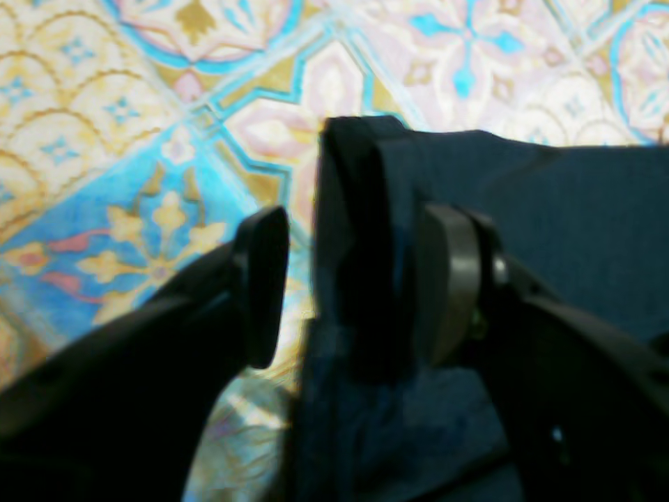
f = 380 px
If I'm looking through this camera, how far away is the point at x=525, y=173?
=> 15.0 centimetres.
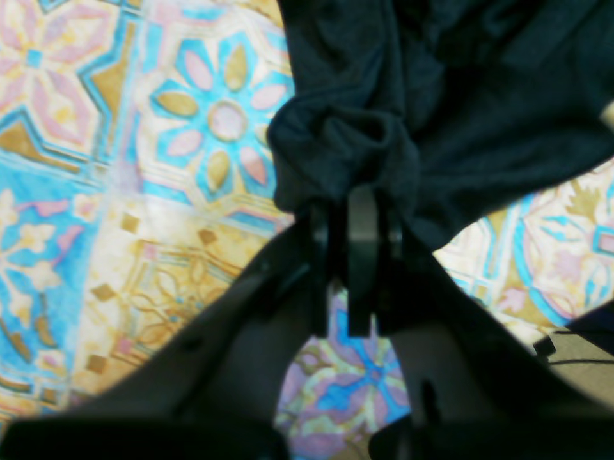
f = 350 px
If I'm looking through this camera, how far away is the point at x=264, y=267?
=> 8.7 centimetres.
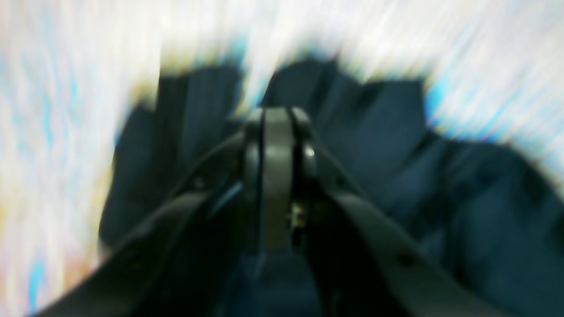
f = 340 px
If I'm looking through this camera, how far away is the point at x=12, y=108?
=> 23.6 centimetres.
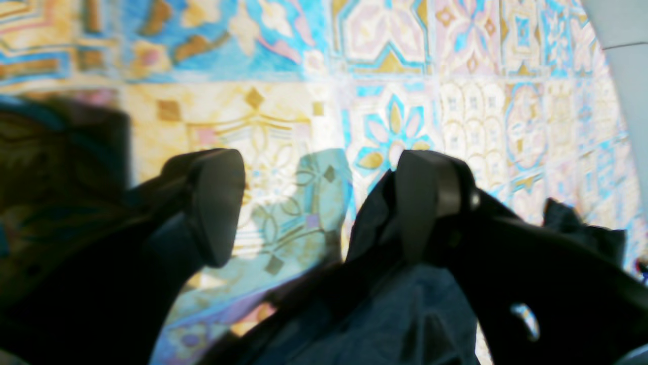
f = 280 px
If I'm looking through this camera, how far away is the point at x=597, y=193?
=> 29.7 centimetres.
